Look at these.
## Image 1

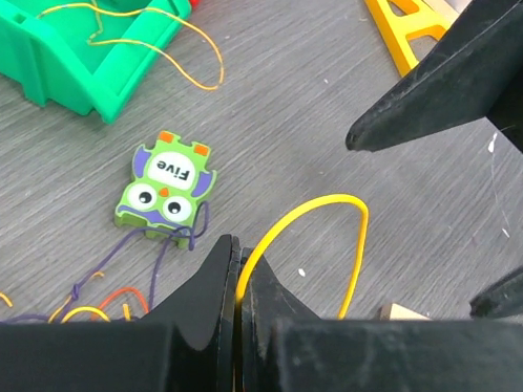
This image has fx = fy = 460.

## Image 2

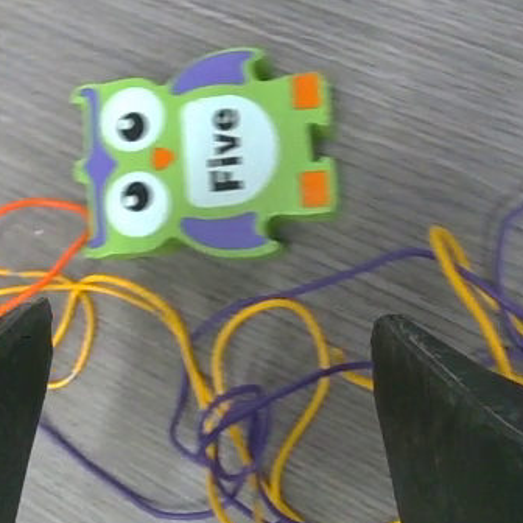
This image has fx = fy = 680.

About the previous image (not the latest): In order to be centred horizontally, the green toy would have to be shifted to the right.
